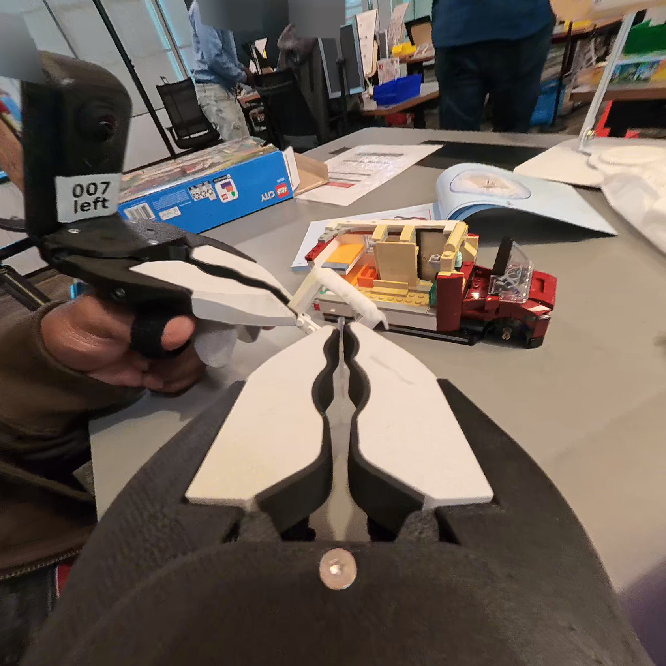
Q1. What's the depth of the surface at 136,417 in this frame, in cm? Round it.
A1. approximately 26 cm

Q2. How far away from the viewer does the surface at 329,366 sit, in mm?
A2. approximately 102 mm

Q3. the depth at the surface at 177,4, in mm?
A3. approximately 4757 mm

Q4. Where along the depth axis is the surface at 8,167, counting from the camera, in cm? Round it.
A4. approximately 221 cm

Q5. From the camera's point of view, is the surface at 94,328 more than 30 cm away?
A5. nope

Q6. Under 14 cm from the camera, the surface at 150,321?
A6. nope

